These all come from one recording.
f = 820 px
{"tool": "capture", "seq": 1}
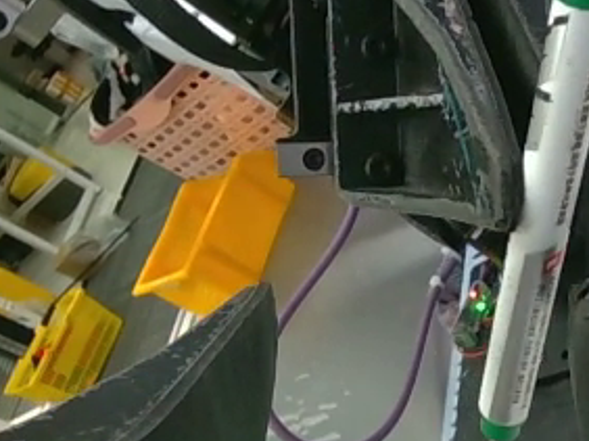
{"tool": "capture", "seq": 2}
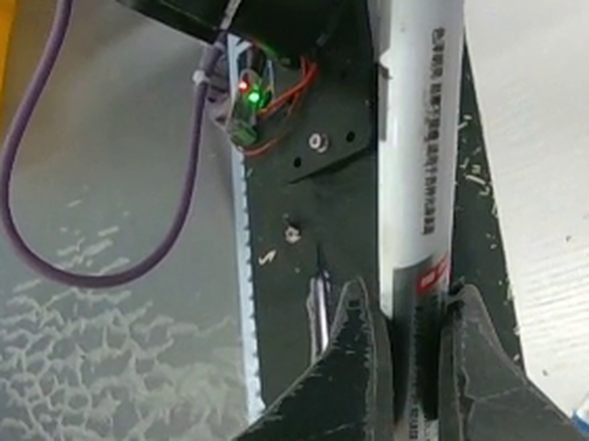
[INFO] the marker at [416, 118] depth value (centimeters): 10.0
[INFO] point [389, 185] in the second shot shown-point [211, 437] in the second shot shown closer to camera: point [389, 185] in the second shot shown
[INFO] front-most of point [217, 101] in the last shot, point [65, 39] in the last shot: point [217, 101] in the last shot
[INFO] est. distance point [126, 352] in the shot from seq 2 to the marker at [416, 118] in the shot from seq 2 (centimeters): 48.2
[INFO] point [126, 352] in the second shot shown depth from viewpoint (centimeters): 55.5
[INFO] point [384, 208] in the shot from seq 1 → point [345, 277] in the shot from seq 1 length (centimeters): 52.9
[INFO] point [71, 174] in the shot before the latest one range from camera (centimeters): 477.3
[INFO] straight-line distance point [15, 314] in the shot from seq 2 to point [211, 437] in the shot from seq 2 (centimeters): 25.2
